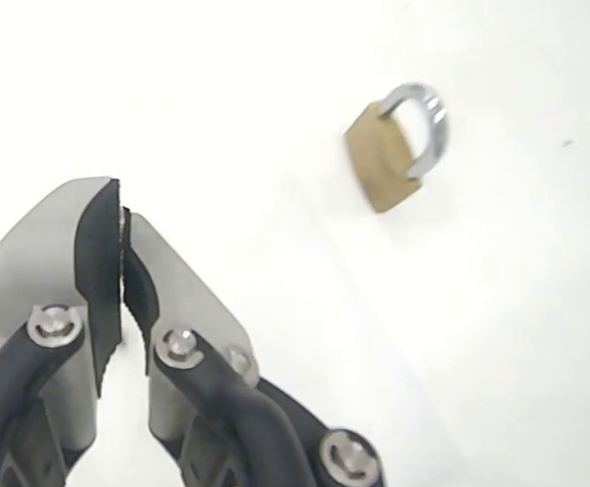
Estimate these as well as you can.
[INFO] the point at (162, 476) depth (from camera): 7.7 inches.
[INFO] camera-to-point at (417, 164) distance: 8.6 inches.
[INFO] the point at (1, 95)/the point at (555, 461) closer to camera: The point at (1, 95).
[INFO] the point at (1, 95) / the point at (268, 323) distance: 7.2 inches.
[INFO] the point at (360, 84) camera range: 10.8 inches.
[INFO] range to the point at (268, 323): 8.9 inches.
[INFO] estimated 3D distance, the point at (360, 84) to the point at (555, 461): 7.9 inches.
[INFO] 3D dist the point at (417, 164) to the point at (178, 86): 4.8 inches.
